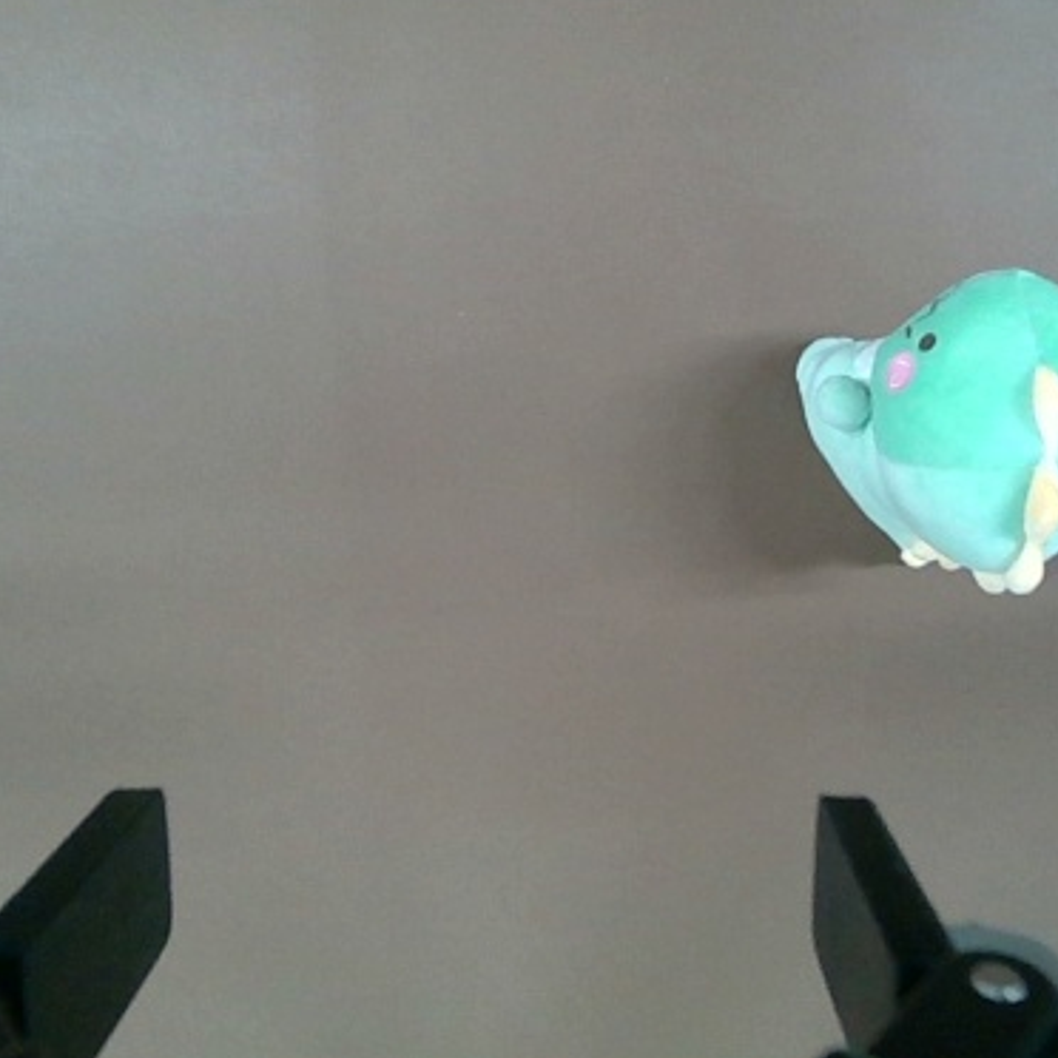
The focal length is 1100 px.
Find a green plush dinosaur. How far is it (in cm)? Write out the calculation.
Pixel: (976, 430)
Edges: (929, 304), (1040, 575)
Span in the image = √((1040 − 929)² + (575 − 304)²) = 293 px
Physical span ≈ 11.9 cm
Depth = focal length × physical span ÷ span in the image = 1100 × 11.9 ÷ 293 = 44.7 cm
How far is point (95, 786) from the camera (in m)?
0.644
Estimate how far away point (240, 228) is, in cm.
59.8
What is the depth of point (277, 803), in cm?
64.5
